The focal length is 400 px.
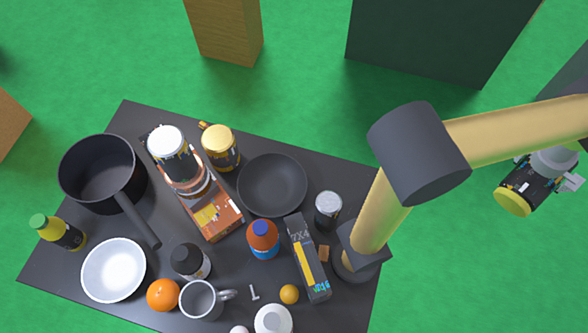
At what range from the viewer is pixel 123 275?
874 millimetres

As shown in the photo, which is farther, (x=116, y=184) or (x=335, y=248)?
(x=116, y=184)

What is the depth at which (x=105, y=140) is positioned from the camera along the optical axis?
0.95 metres

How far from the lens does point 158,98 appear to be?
2226 millimetres

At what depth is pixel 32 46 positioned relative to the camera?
2.40 meters

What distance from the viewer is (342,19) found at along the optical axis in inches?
96.79

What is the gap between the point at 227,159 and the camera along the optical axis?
3.031 ft

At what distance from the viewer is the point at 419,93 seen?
221.9 centimetres

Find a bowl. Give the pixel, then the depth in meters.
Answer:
[113,270], 0.880 meters

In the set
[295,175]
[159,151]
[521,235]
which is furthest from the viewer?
[521,235]

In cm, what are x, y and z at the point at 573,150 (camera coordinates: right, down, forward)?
(43.2, -2.4, 62.0)

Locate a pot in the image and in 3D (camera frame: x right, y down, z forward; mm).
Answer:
[105, 175], at (-460, 21, 978)

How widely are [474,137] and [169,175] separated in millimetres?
560

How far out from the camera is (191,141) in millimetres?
1020

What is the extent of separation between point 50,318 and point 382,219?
1.78m

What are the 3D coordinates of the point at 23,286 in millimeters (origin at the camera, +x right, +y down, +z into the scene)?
(-1207, 538, 1797)

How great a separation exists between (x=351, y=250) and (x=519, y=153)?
0.34 m

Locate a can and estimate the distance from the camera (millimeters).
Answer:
[220, 147], 887 millimeters

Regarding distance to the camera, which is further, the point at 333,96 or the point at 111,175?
the point at 333,96

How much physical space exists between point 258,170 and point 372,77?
1.49 m
